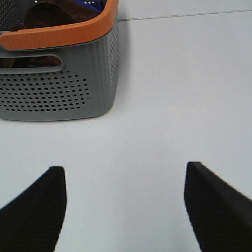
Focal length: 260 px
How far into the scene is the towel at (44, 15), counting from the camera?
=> 48.1 centimeters
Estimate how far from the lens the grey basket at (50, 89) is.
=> 40.4 centimeters
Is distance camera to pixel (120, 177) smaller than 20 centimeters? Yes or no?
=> no
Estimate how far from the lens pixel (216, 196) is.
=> 8.9 centimeters
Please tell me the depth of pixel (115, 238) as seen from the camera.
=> 34.6 centimeters
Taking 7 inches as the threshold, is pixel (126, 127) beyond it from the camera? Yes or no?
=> yes
